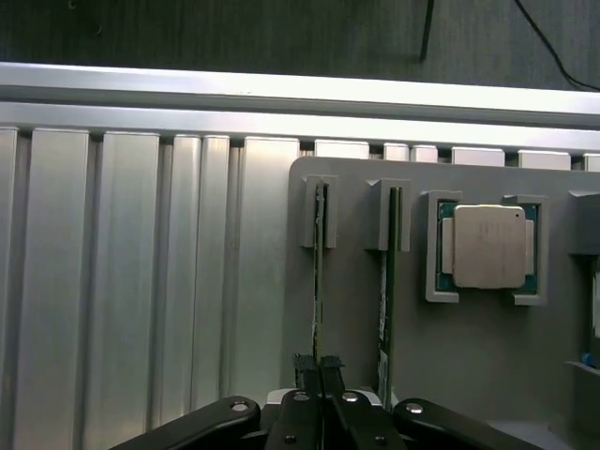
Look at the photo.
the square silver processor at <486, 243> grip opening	4 centimeters
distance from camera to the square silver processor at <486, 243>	19 centimeters
